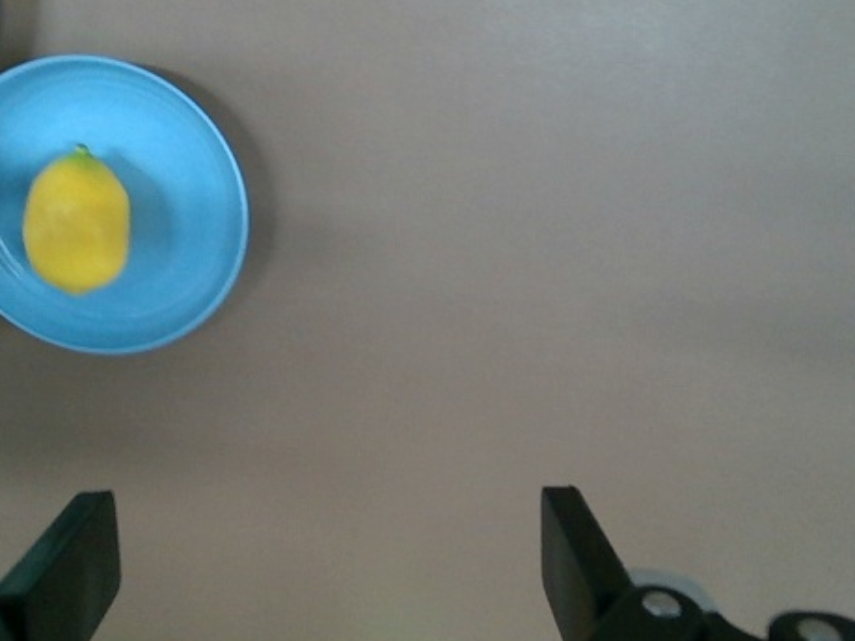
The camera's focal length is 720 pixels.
**If claim one is that the blue plate at pixel (179, 150) is narrower than the lemon and claim two is that the blue plate at pixel (179, 150) is wider than the lemon, which is accurate, claim two or claim one?**
Claim two.

**If the lemon and the blue plate at pixel (179, 150) were each laid flat in a case, which would need the longer case, the lemon or the blue plate at pixel (179, 150)?**
The blue plate.

